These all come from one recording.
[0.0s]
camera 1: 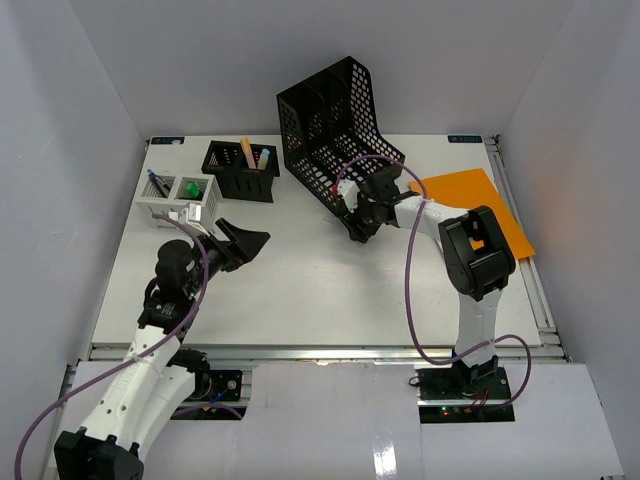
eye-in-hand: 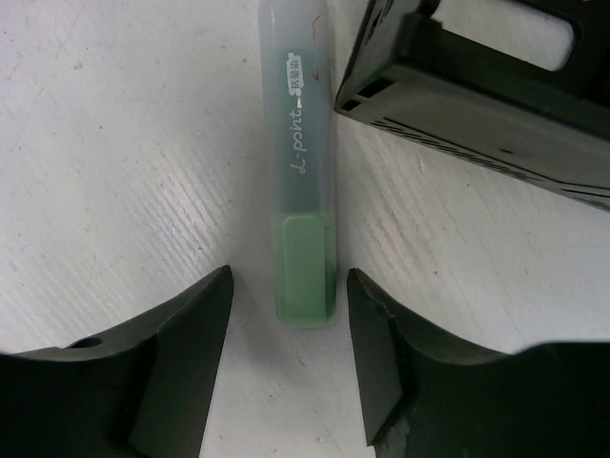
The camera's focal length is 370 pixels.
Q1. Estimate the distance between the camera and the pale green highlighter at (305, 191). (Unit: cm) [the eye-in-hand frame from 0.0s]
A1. 12.9 cm

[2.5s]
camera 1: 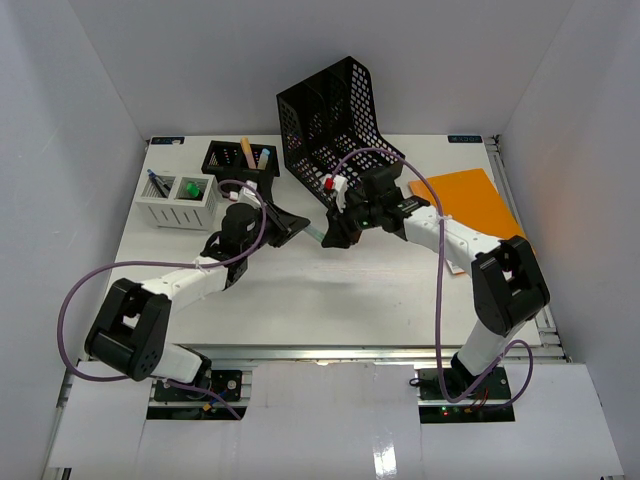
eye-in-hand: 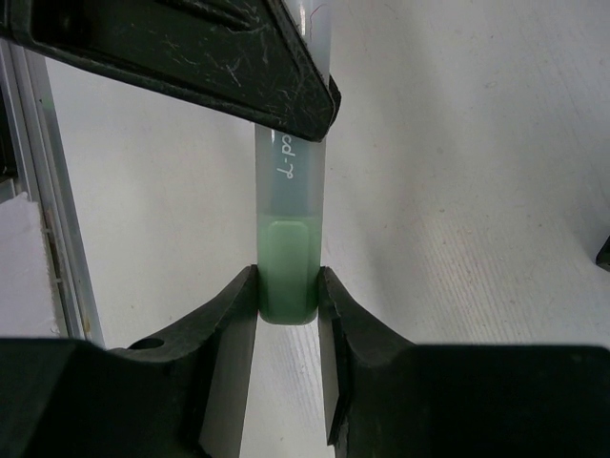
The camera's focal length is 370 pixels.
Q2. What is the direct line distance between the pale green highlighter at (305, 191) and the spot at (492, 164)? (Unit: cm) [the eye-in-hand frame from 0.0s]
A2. 6.7 cm

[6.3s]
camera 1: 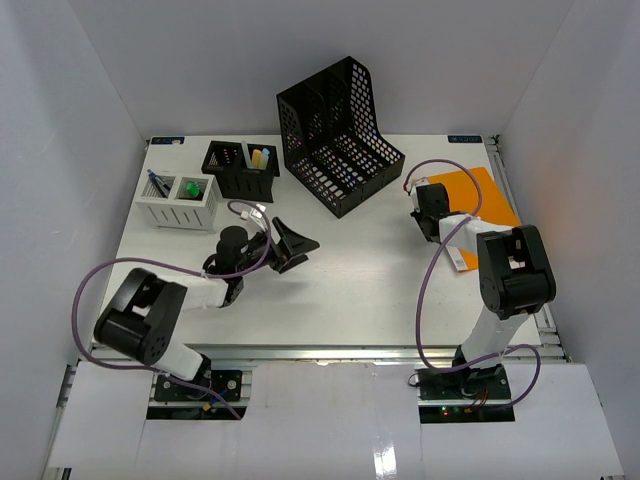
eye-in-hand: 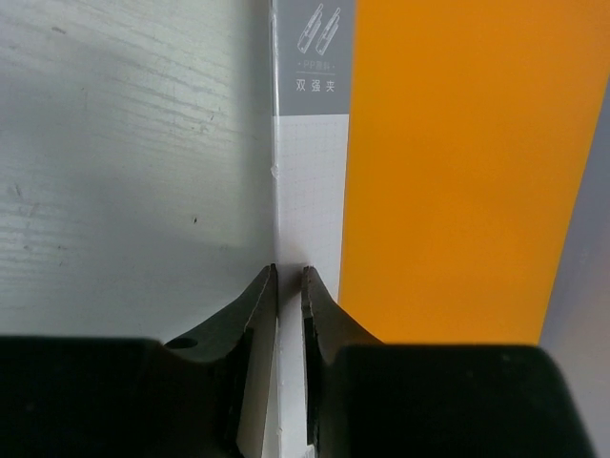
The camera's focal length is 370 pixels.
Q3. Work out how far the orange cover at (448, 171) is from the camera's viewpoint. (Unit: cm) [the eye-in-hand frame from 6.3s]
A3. 19.1 cm

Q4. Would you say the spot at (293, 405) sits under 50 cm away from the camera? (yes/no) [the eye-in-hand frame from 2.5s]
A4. yes

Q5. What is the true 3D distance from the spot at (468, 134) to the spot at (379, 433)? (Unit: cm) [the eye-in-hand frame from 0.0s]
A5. 7.7 cm

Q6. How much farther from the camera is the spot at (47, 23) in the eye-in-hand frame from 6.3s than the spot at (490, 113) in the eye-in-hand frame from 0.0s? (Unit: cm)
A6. 3.7 cm

